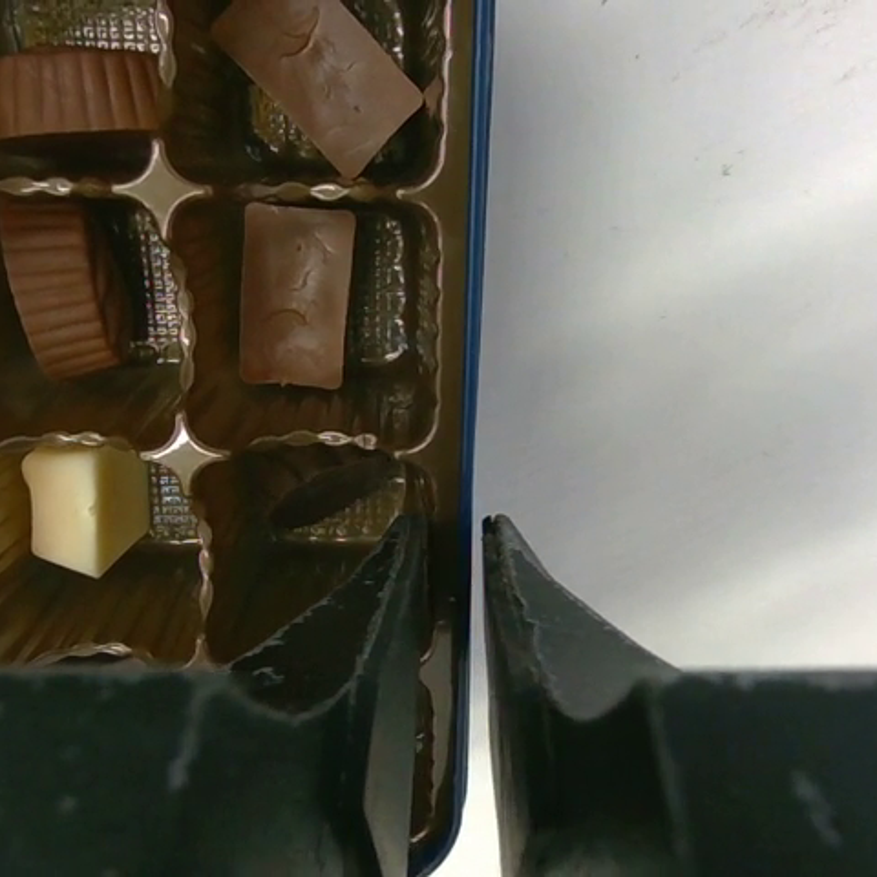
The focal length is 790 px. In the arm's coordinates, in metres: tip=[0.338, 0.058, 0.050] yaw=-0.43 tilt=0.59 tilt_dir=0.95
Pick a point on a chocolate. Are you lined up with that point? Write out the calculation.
Chocolate: pixel (300, 238)
Going straight down, the gripper lands at: (451, 530)
Offset right in the picture ≈ -0.026 m
Offset up in the picture ≈ 0.052 m
Picture right, in the arm's axes = (cos(yaw), sin(yaw)) = (cos(-0.43), sin(-0.43)) = (0.909, -0.417)
Picture up, in the arm's axes = (-sin(yaw), cos(yaw)) = (0.417, 0.909)
Move = offset right · picture right + offset up · picture up = -0.026 · (0.909, -0.417) + 0.052 · (0.417, 0.909) = (-0.002, 0.058) m
Target = tip + move = (0.338, 0.058) + (-0.002, 0.058) = (0.336, 0.116) m
Length of the move = √((-0.002)² + 0.058²) = 0.058 m
Lined up (within 0.02 m)? 0.058 ≥ 0.02, so no
